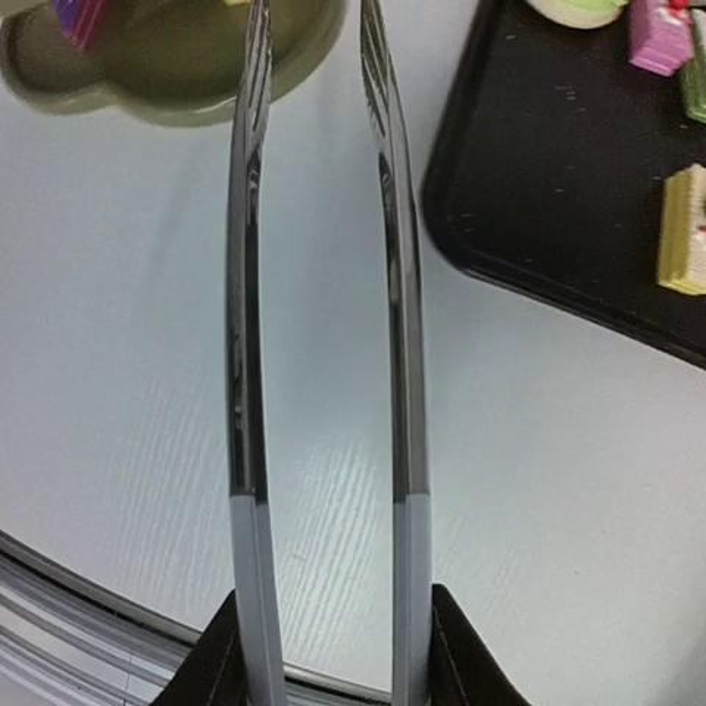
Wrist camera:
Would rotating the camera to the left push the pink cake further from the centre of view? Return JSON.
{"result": "yes"}
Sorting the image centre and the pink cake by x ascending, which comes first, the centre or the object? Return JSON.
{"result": "the centre"}
